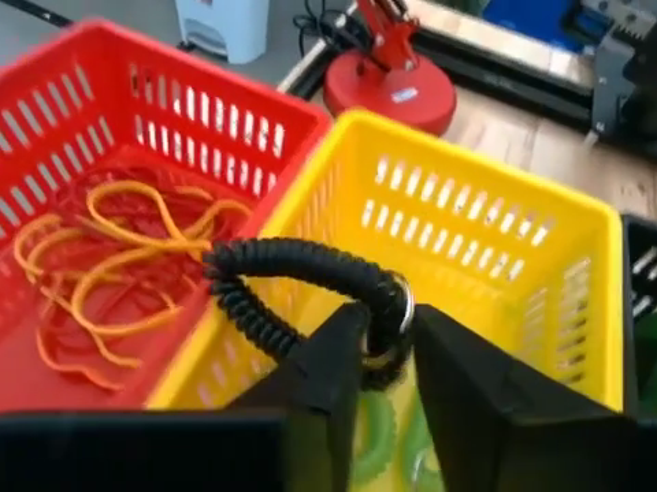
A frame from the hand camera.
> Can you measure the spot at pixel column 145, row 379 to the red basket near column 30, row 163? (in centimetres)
approximately 12.3 cm
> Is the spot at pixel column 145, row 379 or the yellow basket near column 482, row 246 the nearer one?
the spot at pixel column 145, row 379
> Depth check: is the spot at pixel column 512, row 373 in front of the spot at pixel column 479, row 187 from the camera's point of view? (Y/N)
Y
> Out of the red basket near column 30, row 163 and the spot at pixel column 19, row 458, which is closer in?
the spot at pixel column 19, row 458
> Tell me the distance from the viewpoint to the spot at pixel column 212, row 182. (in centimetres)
approximately 21.4 cm
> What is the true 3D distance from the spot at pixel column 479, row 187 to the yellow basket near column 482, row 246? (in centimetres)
approximately 3.0 cm
